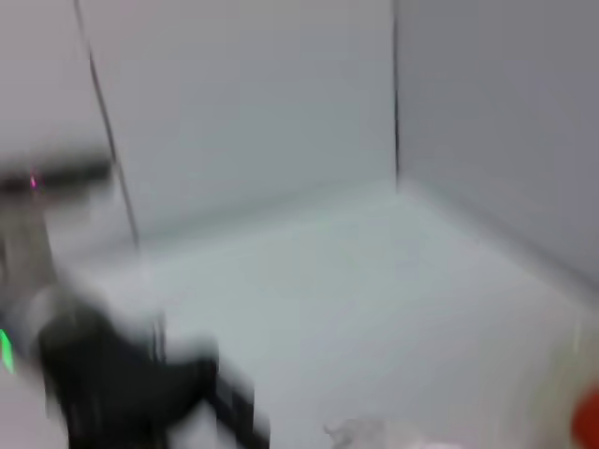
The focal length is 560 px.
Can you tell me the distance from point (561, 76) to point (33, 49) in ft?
1.88

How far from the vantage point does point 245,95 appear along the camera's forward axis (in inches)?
30.20

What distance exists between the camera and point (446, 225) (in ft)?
2.19

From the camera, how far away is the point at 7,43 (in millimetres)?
647

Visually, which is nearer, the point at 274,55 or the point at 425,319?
the point at 425,319

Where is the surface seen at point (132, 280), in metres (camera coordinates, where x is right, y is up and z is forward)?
(-0.195, -0.061, 0.639)

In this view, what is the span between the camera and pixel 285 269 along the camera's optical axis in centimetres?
62.5

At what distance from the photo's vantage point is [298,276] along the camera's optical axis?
612mm

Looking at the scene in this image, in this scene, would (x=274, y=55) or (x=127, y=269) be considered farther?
(x=274, y=55)

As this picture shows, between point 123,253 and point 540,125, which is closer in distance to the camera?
point 540,125

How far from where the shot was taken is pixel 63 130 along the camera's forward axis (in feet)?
2.33

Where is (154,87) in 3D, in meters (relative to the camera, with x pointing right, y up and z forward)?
(-0.192, 0.176, 0.724)

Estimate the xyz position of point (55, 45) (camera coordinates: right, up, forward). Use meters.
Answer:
(-0.291, 0.210, 0.665)

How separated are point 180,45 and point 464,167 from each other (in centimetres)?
39.3

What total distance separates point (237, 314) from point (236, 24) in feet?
1.24

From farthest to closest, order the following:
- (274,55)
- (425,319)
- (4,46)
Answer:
(274,55), (4,46), (425,319)

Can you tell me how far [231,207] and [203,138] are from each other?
0.332ft

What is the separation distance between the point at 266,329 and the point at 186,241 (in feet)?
0.68

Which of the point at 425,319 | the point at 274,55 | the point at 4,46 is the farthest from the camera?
the point at 274,55

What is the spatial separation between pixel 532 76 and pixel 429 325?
0.917ft

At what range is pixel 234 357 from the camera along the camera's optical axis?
0.51 metres

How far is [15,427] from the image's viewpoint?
471 mm

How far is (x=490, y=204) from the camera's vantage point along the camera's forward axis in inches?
27.64
